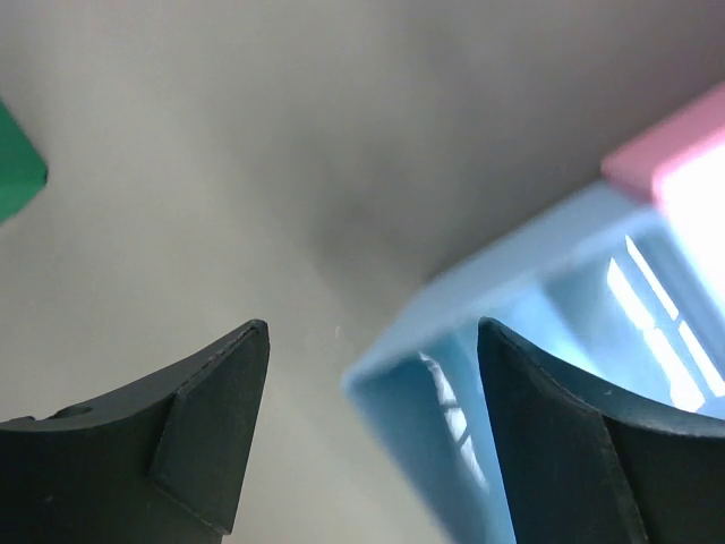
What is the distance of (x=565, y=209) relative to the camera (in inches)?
5.52

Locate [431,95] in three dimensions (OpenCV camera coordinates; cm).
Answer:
(2.1, -5.9, 14.7)

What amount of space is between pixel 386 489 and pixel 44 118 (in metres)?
0.228

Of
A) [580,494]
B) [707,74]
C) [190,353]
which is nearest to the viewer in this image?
[580,494]

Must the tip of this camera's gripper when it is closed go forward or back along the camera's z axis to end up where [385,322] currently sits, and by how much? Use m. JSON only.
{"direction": "forward", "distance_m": 0.024}

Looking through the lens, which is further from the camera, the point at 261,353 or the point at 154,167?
the point at 154,167

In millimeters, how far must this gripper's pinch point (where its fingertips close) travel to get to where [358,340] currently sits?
31

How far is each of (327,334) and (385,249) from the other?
0.045m

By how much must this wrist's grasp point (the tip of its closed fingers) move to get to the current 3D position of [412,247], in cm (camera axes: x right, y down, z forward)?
(1.5, -2.8, 1.3)

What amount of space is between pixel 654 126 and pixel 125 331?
0.236m

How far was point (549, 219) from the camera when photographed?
0.142m

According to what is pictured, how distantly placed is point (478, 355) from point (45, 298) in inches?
8.80

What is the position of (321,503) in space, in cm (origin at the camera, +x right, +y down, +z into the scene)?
(-2.2, 10.9, 20.7)

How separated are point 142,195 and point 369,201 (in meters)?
0.106

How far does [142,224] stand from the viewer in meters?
0.199

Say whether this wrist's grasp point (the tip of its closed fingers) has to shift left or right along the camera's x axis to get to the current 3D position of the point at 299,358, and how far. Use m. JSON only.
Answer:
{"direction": "left", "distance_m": 0.030}

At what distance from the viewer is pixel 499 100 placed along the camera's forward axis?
0.141 m

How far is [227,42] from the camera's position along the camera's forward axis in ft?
0.540

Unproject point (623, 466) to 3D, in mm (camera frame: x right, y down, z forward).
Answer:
(36, 27, 61)

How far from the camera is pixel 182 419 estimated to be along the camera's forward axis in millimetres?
86

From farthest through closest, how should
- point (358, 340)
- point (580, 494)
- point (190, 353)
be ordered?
point (190, 353) → point (358, 340) → point (580, 494)

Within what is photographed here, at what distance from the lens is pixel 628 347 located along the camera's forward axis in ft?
0.476

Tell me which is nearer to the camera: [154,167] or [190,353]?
[154,167]

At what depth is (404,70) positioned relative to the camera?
0.485ft

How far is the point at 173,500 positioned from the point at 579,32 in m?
0.159

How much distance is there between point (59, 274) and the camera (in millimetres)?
223

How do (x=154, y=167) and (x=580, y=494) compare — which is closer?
(x=580, y=494)
